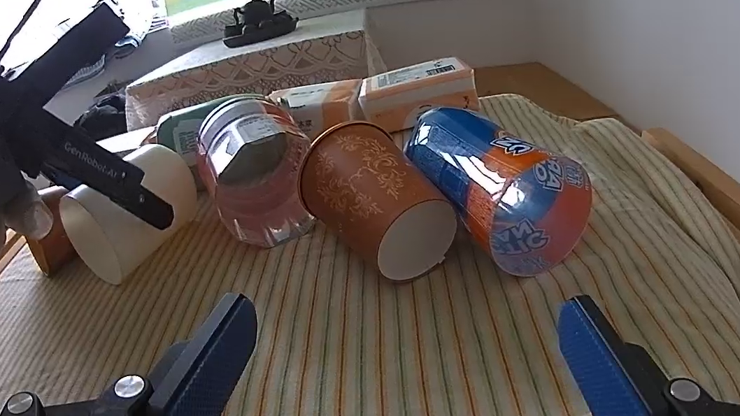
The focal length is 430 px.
If the robot exchanged the positions of the white cup @ (110, 237) and the brown cup @ (359, 183), would the white cup @ (110, 237) appear on the left or right of the brown cup @ (359, 183)?
Right
Which way would a fan aimed from the brown cup @ (359, 183) at the white cup @ (110, 237) push the air, right or left as seen by the camera?
Left
